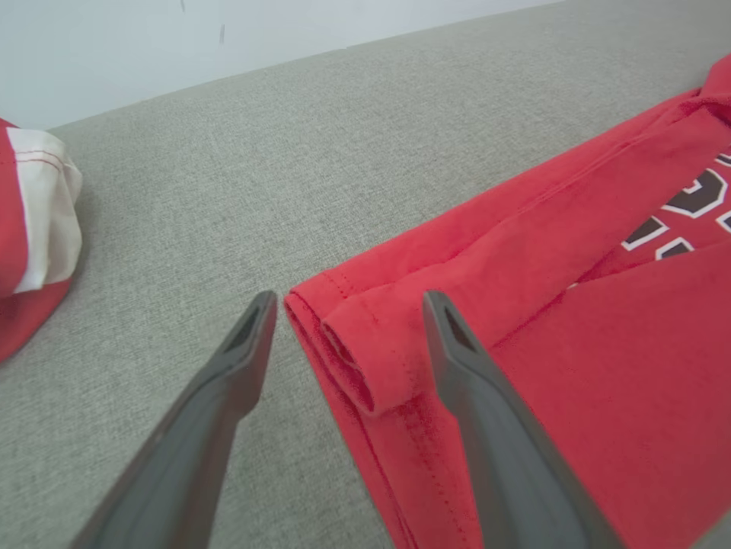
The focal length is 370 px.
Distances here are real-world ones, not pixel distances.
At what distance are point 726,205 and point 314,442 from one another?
0.716 feet

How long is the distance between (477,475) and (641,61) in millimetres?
361

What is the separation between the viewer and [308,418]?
121 mm

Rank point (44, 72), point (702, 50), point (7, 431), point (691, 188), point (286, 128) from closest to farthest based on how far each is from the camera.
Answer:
1. point (7, 431)
2. point (691, 188)
3. point (286, 128)
4. point (702, 50)
5. point (44, 72)

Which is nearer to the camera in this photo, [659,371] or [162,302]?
[659,371]

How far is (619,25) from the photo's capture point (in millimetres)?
345

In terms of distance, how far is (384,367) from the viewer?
10.9cm

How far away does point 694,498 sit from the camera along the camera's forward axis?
0.341 ft

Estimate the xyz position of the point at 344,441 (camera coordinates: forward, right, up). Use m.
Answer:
(0.117, -0.007, -0.055)

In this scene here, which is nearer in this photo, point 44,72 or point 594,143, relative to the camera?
point 594,143

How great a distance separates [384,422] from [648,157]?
0.588 ft

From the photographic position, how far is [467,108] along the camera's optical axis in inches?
9.48

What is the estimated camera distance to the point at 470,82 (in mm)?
267

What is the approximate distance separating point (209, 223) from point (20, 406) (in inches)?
4.08

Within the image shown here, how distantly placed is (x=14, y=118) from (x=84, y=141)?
0.213 metres

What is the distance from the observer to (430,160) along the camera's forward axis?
203mm

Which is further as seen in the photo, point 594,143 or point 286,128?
point 286,128

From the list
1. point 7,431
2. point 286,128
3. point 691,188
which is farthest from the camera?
point 286,128

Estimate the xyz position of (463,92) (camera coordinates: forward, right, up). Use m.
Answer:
(0.257, 0.067, 0.124)

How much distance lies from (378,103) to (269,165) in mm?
92

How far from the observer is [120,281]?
154 millimetres

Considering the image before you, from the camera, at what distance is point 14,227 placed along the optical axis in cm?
12.2

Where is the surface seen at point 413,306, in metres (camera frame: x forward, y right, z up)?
(0.122, 0.016, -0.011)
